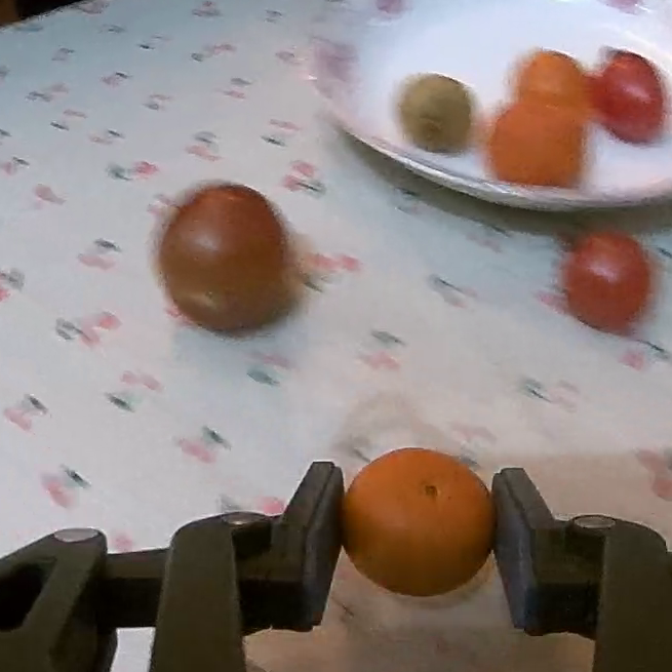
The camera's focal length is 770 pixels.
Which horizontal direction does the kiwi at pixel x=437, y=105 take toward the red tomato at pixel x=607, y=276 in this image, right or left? right
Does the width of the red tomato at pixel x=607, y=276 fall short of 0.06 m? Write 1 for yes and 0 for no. 1
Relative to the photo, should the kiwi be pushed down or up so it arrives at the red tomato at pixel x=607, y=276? down
